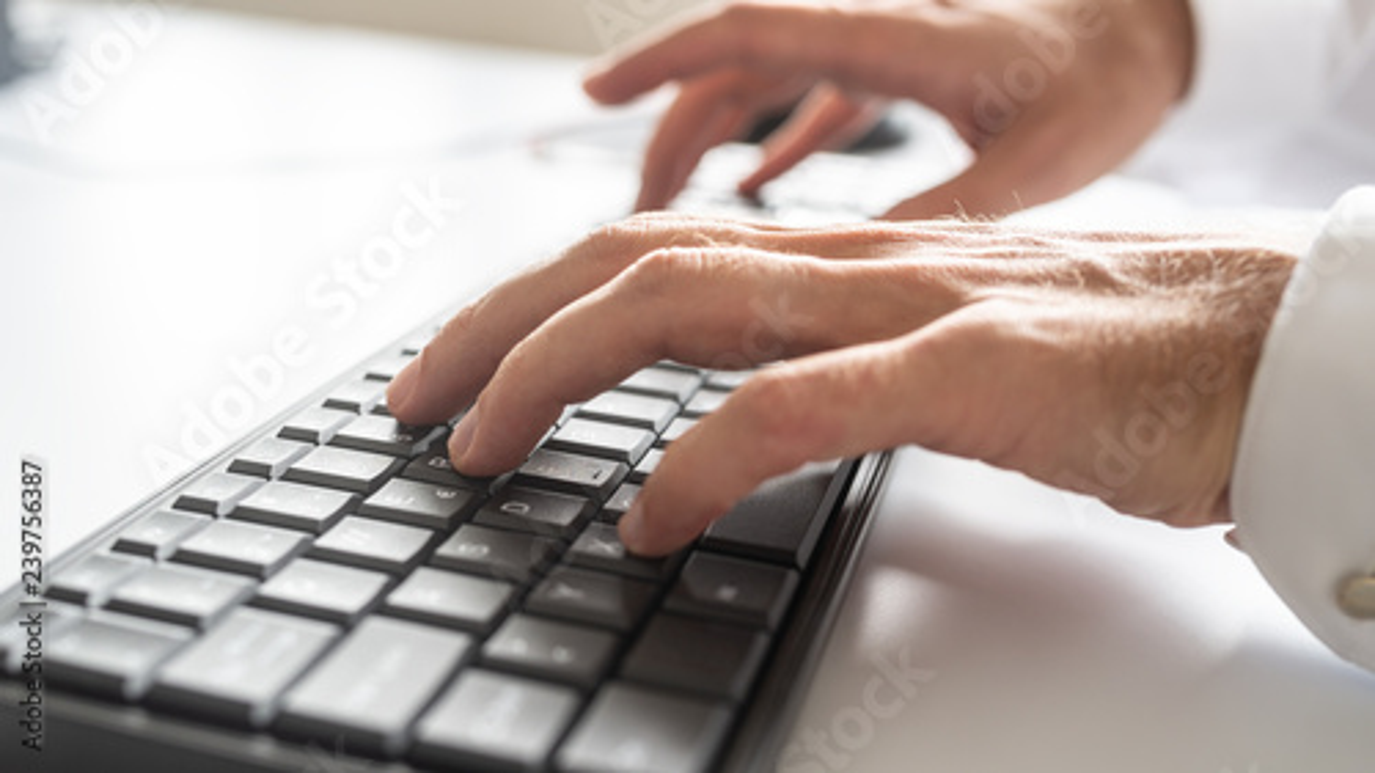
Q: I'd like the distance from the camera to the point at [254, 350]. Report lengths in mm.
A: 391 mm
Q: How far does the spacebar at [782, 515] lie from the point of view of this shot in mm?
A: 305 mm
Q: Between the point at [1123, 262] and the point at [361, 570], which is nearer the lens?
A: The point at [361, 570]
